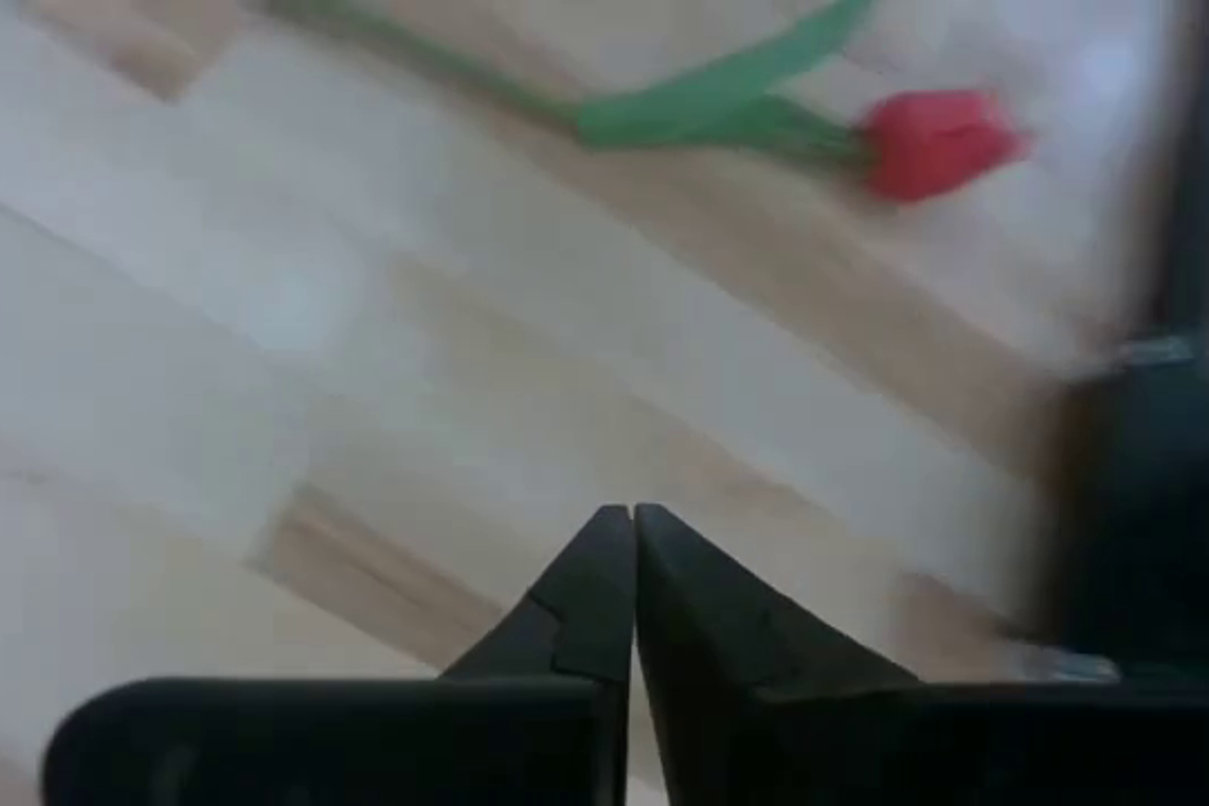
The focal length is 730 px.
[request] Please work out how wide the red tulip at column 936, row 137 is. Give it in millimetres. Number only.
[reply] 30
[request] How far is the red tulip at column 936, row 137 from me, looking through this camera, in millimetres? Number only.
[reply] 219
